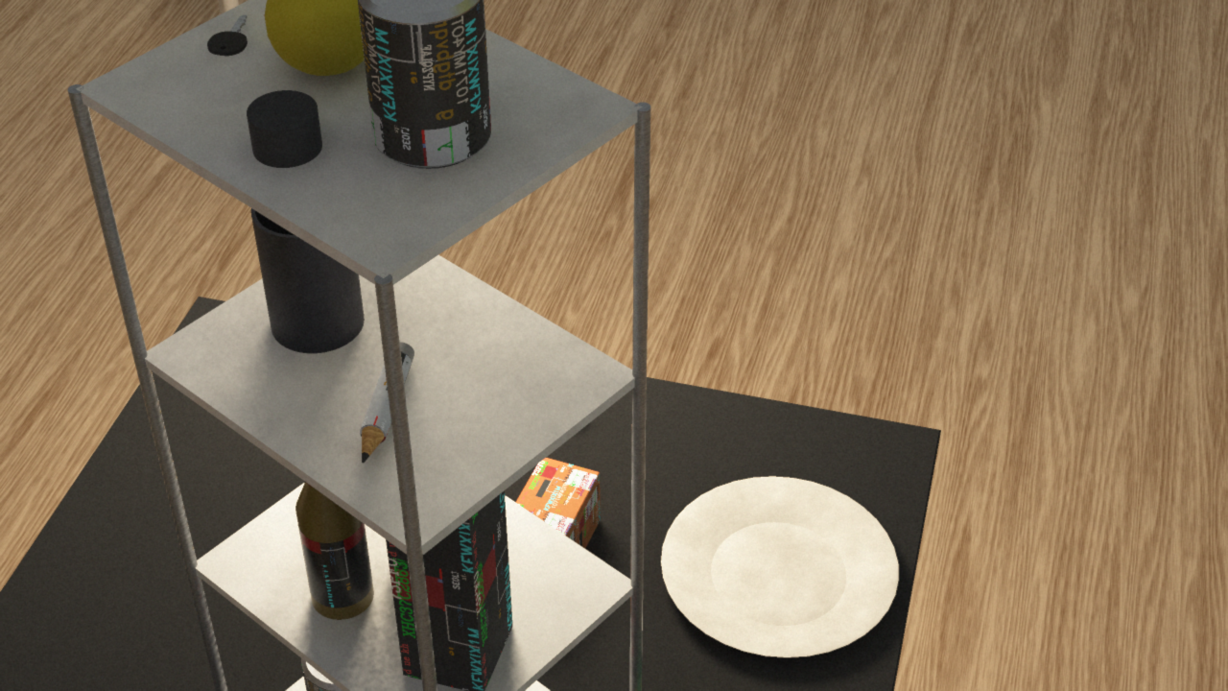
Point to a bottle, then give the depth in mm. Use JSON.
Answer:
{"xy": [334, 556], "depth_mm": 1381}

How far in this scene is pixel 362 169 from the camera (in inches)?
43.13

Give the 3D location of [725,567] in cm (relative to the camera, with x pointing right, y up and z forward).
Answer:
(11.2, -22.3, 178.8)

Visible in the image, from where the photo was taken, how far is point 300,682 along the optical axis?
5.500 ft

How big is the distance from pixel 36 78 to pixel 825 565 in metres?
2.550

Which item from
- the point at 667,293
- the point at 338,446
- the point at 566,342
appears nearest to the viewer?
the point at 338,446

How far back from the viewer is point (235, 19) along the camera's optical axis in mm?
1223

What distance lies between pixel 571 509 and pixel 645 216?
61.1 centimetres

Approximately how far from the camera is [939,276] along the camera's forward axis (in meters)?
3.269

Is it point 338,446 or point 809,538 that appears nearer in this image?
point 338,446

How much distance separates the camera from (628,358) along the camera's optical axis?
122.28 inches

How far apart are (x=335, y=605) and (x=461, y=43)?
1.819 ft

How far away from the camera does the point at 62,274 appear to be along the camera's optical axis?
3.275 meters

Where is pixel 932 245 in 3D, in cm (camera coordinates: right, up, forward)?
(59.5, 18.8, 333.7)

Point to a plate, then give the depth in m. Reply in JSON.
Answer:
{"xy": [780, 566], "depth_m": 1.789}

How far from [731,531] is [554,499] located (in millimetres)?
192

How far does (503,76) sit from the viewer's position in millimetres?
1171

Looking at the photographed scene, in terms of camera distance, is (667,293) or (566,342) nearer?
(566,342)

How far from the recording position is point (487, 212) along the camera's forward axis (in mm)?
1067
